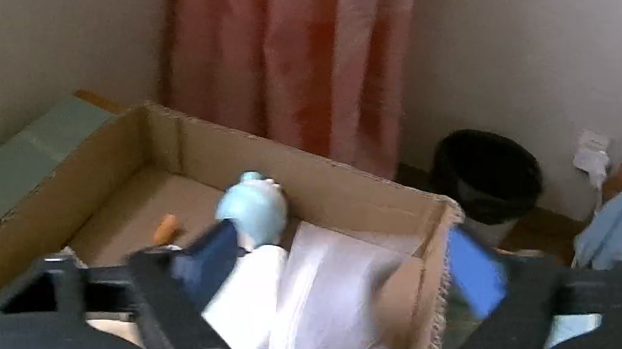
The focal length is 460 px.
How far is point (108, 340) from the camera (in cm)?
5.6
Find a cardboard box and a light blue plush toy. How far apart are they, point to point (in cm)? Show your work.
Cardboard box: at (153, 162), depth ≈ 35.4 cm
Light blue plush toy: at (254, 203), depth ≈ 29.1 cm
Difference across the image ≈ 10.3 cm
Depth difference = 35.4 - 29.1 = 6.3 cm
Total distance = sqrt(difference across the image^2 + depth difference^2) = sqrt(10.3^2 + 6.3^2) = 12.1 cm
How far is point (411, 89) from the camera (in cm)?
106.6
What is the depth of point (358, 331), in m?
0.258
